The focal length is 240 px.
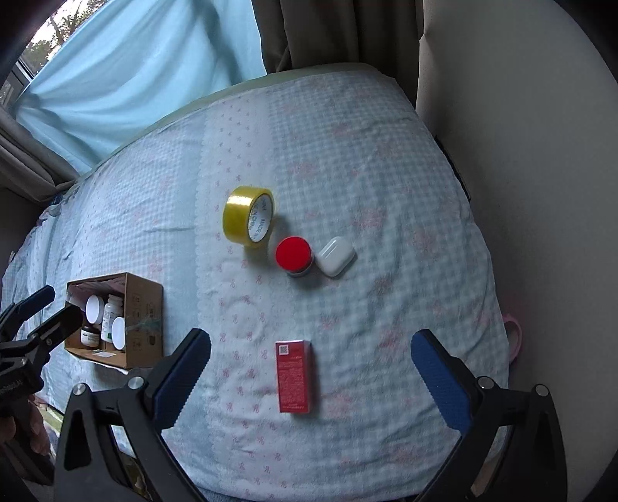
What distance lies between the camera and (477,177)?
0.46 m

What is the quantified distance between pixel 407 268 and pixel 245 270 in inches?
10.10

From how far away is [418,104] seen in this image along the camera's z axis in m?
0.61

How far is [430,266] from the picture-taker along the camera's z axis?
0.33m

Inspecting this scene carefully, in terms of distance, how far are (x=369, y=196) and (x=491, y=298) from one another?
26.8 cm

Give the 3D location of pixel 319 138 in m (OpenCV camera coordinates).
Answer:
(0.020, -0.254, 0.429)

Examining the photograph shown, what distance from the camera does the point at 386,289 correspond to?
0.33 m

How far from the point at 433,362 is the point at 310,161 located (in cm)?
40.9

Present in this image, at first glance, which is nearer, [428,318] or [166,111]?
[428,318]

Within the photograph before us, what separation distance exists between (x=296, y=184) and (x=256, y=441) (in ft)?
1.46

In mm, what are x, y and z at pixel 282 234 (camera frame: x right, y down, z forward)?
(-44, -49, 389)

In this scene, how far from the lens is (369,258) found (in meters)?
0.35

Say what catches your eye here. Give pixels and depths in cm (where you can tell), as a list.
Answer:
- wall (522, 135)
- red-lidded jar (294, 255): 33.7 cm
- cardboard box (145, 309): 34.7 cm
- red carton (294, 377): 28.7 cm
- yellow tape roll (249, 220)
- blue checked sheet (386, 174): 38.1 cm

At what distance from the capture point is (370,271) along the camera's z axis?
34.1cm

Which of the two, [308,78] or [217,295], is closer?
[217,295]

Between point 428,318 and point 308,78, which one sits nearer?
point 428,318

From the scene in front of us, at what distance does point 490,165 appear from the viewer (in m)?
0.39

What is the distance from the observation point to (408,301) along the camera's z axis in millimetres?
319
